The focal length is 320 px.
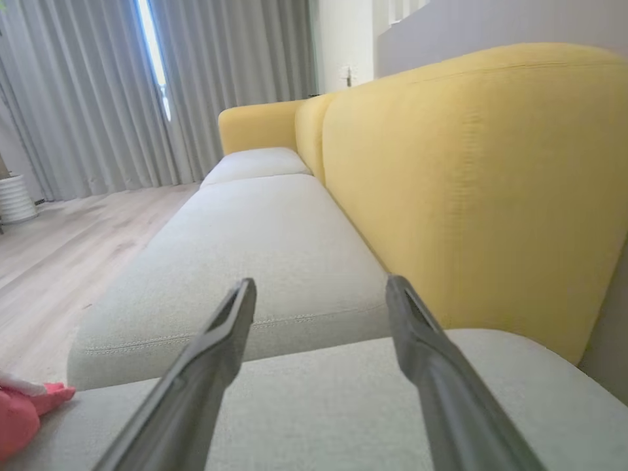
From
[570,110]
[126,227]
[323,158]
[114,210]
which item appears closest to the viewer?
[570,110]

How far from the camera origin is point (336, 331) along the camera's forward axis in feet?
1.596

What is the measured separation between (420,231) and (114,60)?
3630mm

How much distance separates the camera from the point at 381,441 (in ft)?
0.798

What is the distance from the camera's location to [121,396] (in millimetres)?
326

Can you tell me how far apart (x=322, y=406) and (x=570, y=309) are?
1.477ft

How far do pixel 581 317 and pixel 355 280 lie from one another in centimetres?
37.1

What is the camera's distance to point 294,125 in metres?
2.553

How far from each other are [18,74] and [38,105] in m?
0.294

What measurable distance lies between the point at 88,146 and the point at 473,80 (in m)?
3.815

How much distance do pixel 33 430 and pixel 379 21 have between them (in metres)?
1.744

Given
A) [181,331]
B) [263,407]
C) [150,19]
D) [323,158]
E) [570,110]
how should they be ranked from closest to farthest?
[263,407], [570,110], [181,331], [323,158], [150,19]

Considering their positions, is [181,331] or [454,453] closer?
[454,453]

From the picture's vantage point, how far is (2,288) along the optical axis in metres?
1.465

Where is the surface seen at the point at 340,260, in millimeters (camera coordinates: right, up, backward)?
(51, -48, -619)

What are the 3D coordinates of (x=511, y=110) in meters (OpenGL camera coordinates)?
(0.232, 0.146, -0.384)

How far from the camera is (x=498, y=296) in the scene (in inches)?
18.26

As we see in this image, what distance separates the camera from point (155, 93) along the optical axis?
125.10 inches

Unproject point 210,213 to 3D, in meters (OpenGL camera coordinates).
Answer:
(-0.300, 0.063, -0.944)

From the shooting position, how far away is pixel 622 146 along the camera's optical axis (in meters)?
0.400

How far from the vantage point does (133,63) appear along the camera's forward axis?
10.091 feet

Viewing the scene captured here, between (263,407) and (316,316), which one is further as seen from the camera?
(316,316)

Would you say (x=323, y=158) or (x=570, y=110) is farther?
(x=323, y=158)
